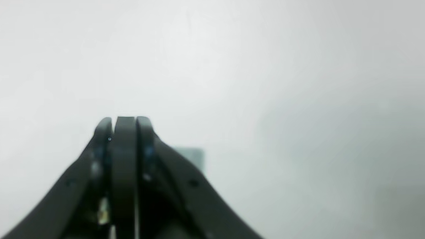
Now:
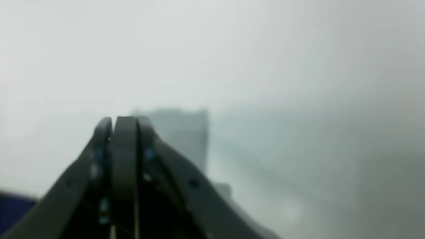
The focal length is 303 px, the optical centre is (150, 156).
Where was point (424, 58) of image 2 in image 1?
[301, 233]
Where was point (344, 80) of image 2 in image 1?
out of view
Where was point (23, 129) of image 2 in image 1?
out of view
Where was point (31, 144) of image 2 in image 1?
out of view
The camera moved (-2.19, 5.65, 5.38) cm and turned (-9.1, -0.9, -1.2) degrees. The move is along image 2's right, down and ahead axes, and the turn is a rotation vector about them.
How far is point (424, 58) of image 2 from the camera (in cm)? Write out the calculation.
In image 1: (301, 233)
Lens distortion: small
With the camera's turn undone = (301, 233) rotated by (9.1, 0.9, 1.2) degrees = (302, 187)
Disparity in y = 187 - 58 = 129 px
Pixels from centre = 187 - 156 = 31 px
Depth = (focal length * move down - pixels from centre * move ahead) / disparity = (303 * 5.65 - 31 * 5.38) / 129 = (1711.95 - 166.78) / 129 = 1545.17 / 129 = 12.0 cm
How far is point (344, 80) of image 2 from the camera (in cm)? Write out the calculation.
In image 1: out of view, so can't triangulate
Estimated depth ~ 12.4 cm
